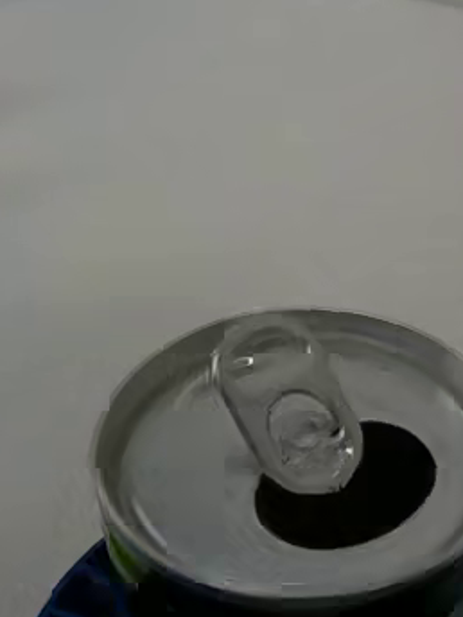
The distance from the camera to the spot at pixel (79, 343) is 27.3 cm.
The camera is separated from the spot at pixel (45, 320) by 28.9 cm.
In camera coordinates, the spot at pixel (456, 174) has a depth of 34.7 cm.
Of the spot at pixel (69, 379) and the spot at pixel (340, 49), nearest the camera position is the spot at pixel (69, 379).
The actual distance between the spot at pixel (192, 243) and the spot at pixel (88, 488) is close to 13.6 cm.
